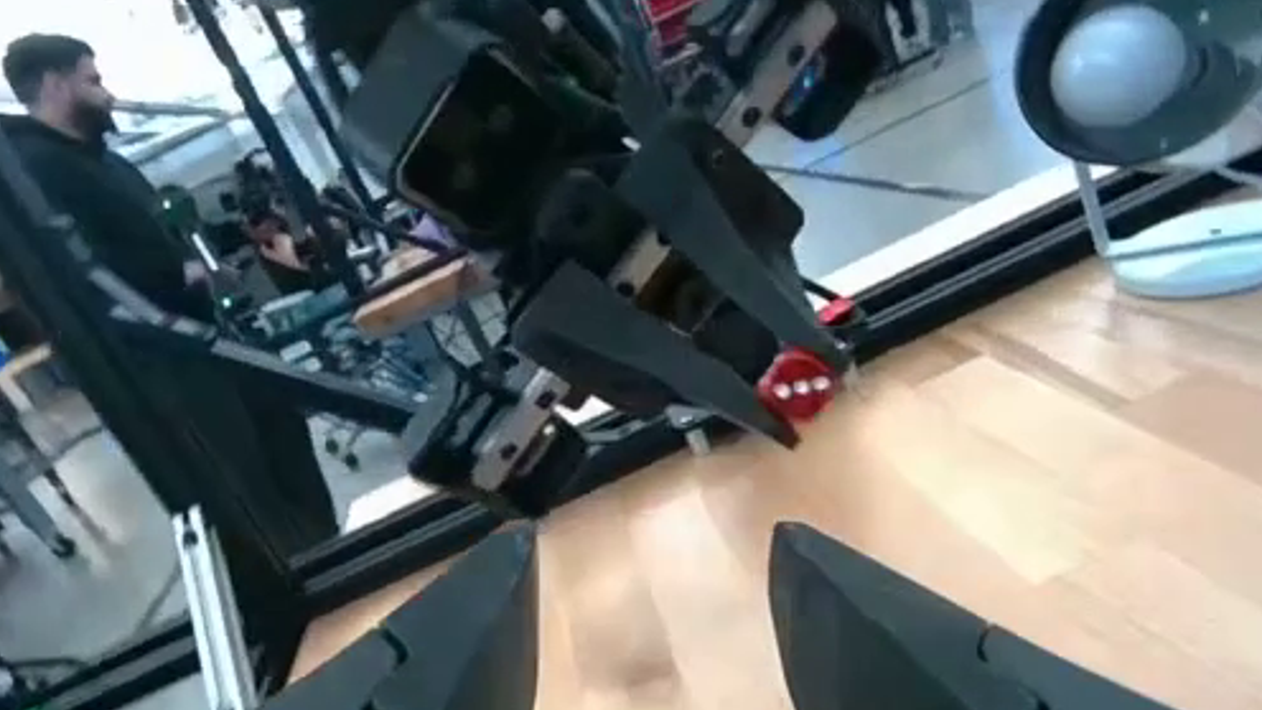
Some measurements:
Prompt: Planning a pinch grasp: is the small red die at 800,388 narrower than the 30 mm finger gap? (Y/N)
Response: Y

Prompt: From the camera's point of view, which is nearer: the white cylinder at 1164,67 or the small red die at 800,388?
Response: small red die

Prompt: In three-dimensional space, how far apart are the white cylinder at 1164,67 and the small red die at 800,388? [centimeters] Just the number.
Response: 35.0

